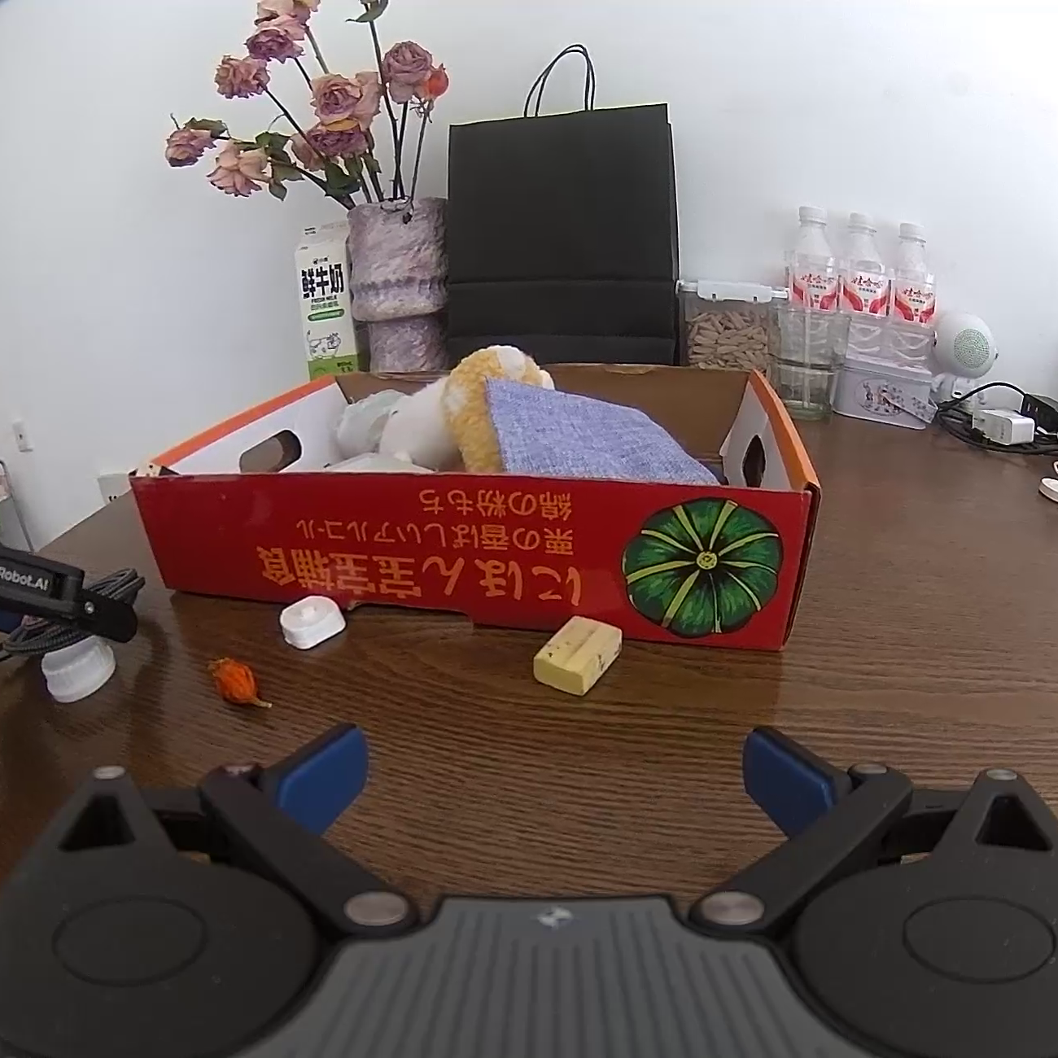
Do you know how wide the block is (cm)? That'd be about 3.4 centimeters.
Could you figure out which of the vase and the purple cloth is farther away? the vase
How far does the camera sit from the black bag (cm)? That's 56.2 centimeters.
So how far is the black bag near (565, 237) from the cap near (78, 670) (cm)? ~58.3 centimeters
